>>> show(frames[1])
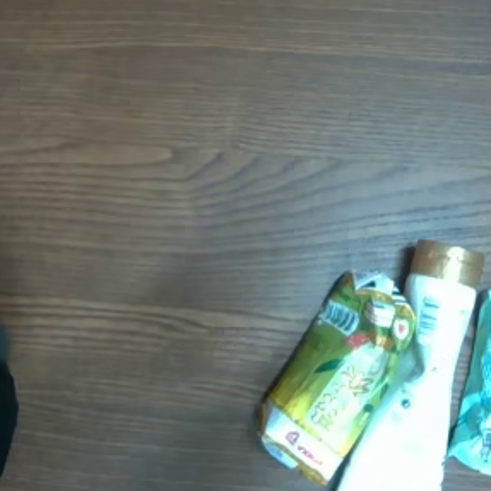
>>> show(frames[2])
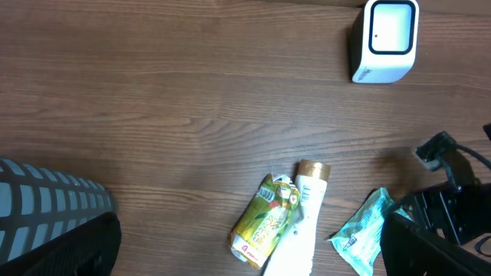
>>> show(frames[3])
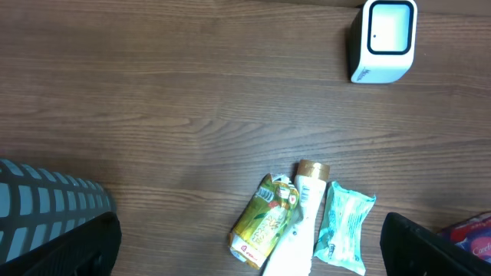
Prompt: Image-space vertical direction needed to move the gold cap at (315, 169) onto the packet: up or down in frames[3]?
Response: Down

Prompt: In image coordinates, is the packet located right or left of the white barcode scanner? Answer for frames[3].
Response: Left

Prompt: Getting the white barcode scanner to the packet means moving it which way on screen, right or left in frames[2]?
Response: Left

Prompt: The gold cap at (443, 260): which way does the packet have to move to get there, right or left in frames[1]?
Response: Right

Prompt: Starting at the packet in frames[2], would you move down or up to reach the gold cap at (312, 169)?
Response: Up

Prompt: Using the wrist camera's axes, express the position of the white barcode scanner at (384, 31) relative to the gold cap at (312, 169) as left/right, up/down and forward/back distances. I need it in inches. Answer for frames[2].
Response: 4.8 inches to the right; 8.6 inches up; 0.8 inches forward

